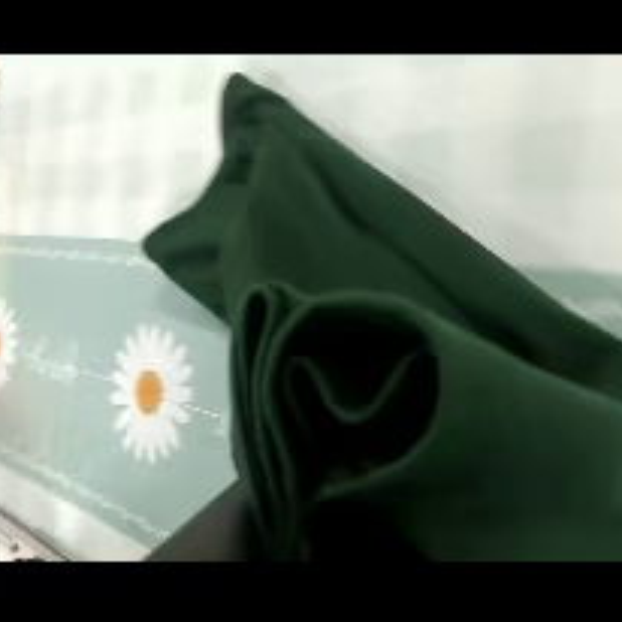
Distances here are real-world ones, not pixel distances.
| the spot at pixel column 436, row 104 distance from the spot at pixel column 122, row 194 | 341 mm. |
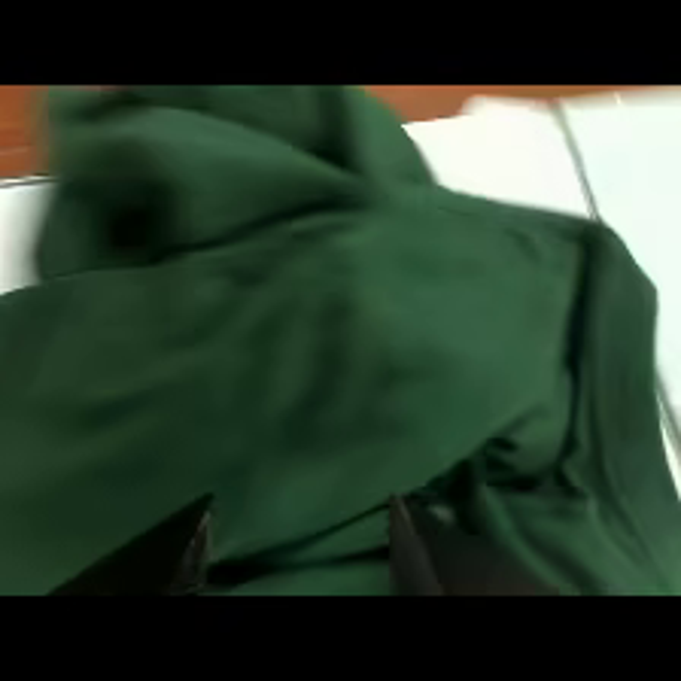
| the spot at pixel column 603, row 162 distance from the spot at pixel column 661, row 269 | 64 mm. |
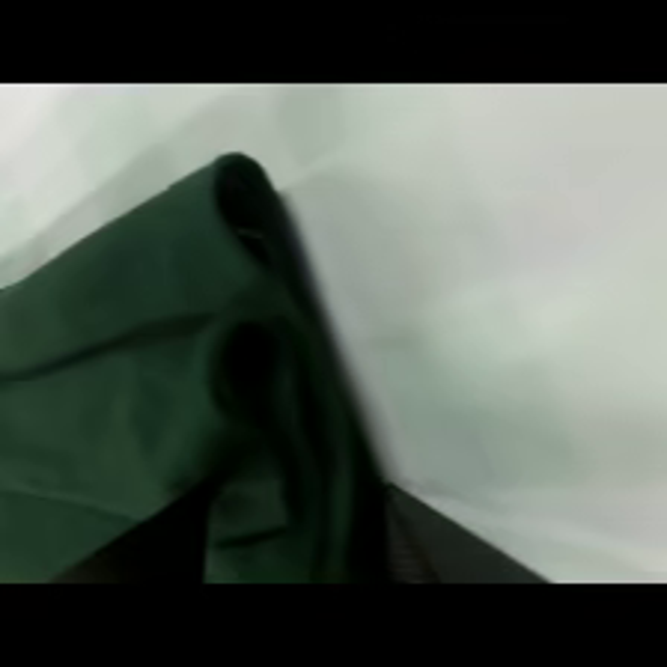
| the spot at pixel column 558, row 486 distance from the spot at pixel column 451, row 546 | 26 mm. |
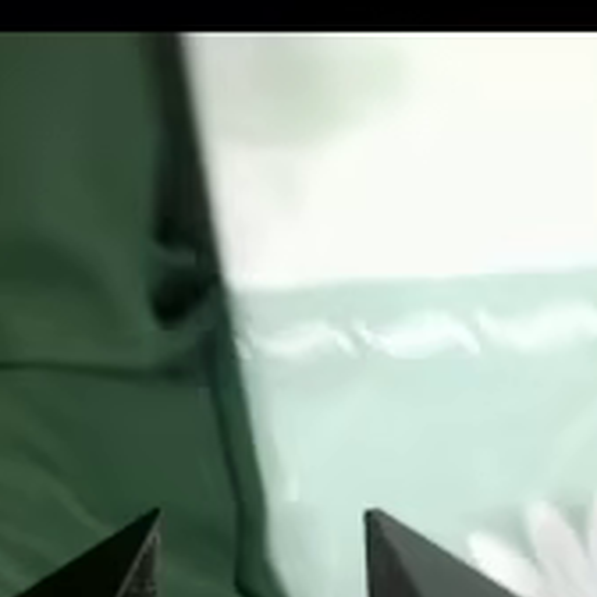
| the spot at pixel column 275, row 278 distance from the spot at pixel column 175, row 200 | 39 mm. |
